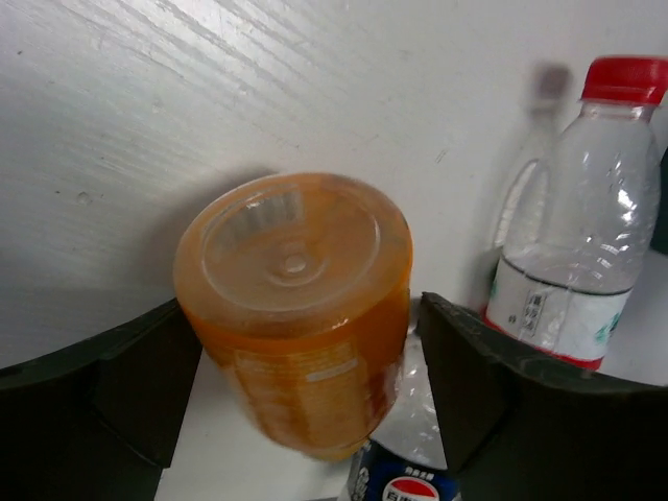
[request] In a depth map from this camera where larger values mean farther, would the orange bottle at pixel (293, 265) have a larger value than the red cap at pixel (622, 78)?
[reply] no
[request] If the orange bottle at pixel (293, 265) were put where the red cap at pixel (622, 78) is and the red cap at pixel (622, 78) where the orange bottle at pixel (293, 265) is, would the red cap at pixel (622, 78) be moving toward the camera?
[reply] yes
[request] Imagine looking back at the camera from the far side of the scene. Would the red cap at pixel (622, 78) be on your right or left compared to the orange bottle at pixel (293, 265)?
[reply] left
